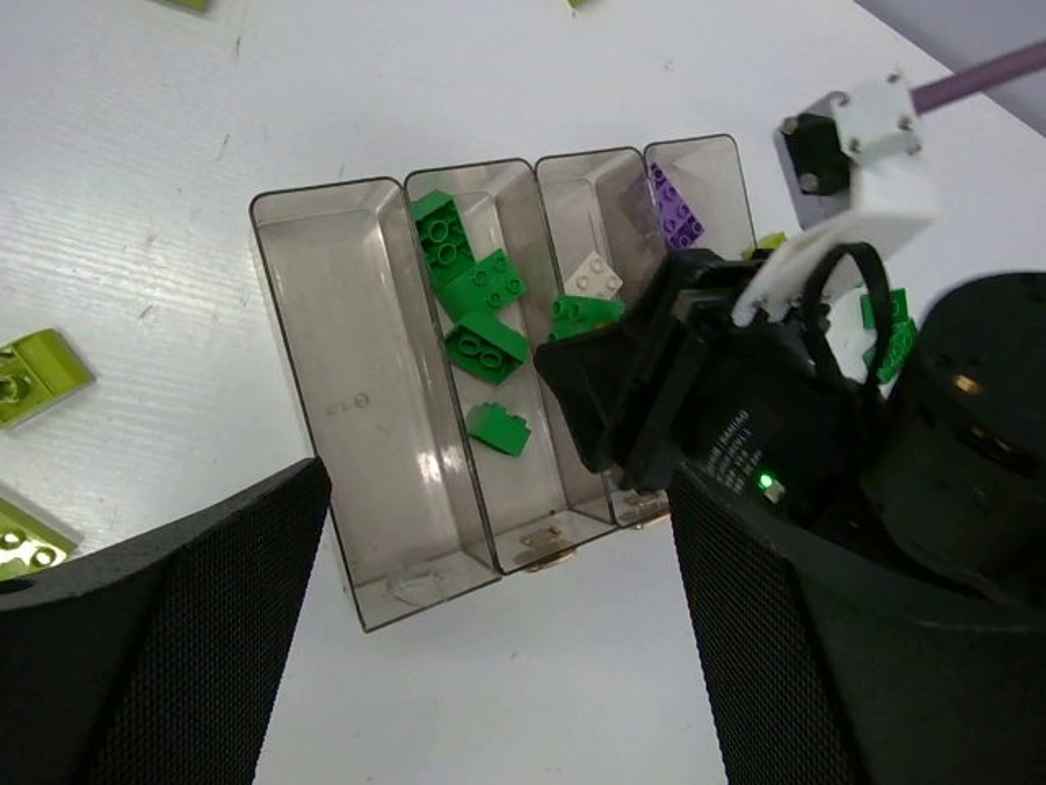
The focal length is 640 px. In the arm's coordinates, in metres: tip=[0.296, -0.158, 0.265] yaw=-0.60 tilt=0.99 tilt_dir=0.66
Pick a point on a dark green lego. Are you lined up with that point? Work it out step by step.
Dark green lego: at (484, 347)
Spot straight below the gripper: (334, 441)
Gap right in the picture: about 0.084 m
Gap up in the picture: about 0.058 m
Picture right, in the arm's axes = (cos(yaw), sin(yaw)) = (cos(-0.60), sin(-0.60)) = (0.825, -0.565)
Picture up, in the arm's axes = (-sin(yaw), cos(yaw)) = (0.565, 0.825)
Move = gap right * picture right + gap up * picture up = 0.084 * (0.825, -0.565) + 0.058 * (0.565, 0.825) = (0.102, 0.000) m
New position = tip + move = (0.296, -0.158) + (0.102, 0.000) = (0.398, -0.158) m
Length of the move = sqrt(0.102^2 + 0.000^2) = 0.102 m
Lined up (within 0.02 m)? 0.102 >= 0.02, so no
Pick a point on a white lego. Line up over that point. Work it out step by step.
White lego: at (594, 278)
Spot straight below the gripper: (334, 441)
Gap right in the picture: about 0.163 m
Gap up in the picture: about 0.109 m
Picture right, in the arm's axes = (cos(yaw), sin(yaw)) = (cos(-0.60), sin(-0.60)) = (0.825, -0.565)
Picture up, in the arm's axes = (-sin(yaw), cos(yaw)) = (0.565, 0.825)
Move = gap right * picture right + gap up * picture up = 0.163 * (0.825, -0.565) + 0.109 * (0.565, 0.825) = (0.196, -0.002) m
New position = tip + move = (0.296, -0.158) + (0.196, -0.002) = (0.492, -0.160) m
Length of the move = sqrt(0.196^2 + (-0.002)^2) = 0.196 m
Already lined up (within 0.02 m)? 0.196 >= 0.02, so no
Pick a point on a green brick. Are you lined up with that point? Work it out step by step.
Green brick: at (41, 368)
Spot straight below the gripper: (334, 441)
Gap right in the picture: about -0.143 m
Gap up in the picture: about 0.035 m
Picture right, in the arm's axes = (cos(yaw), sin(yaw)) = (cos(-0.60), sin(-0.60)) = (0.825, -0.565)
Picture up, in the arm's axes = (-sin(yaw), cos(yaw)) = (0.565, 0.825)
Move = gap right * picture right + gap up * picture up = -0.143 * (0.825, -0.565) + 0.035 * (0.565, 0.825) = (-0.098, 0.110) m
New position = tip + move = (0.296, -0.158) + (-0.098, 0.110) = (0.198, -0.048) m
Length of the move = sqrt((-0.098)^2 + 0.110^2) = 0.147 m
Lined up (within 0.02 m)? 0.147 >= 0.02, so no
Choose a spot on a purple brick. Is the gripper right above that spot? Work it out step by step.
Purple brick: at (680, 228)
Spot straight below the gripper: (334, 441)
Gap right in the picture: about 0.232 m
Gap up in the picture: about 0.153 m
Picture right, in the arm's axes = (cos(yaw), sin(yaw)) = (cos(-0.60), sin(-0.60)) = (0.825, -0.565)
Picture up, in the arm's axes = (-sin(yaw), cos(yaw)) = (0.565, 0.825)
Move = gap right * picture right + gap up * picture up = 0.232 * (0.825, -0.565) + 0.153 * (0.565, 0.825) = (0.278, -0.005) m
New position = tip + move = (0.296, -0.158) + (0.278, -0.005) = (0.574, -0.163) m
Length of the move = sqrt(0.278^2 + (-0.005)^2) = 0.278 m
Lined up (within 0.02 m)? 0.278 >= 0.02, so no
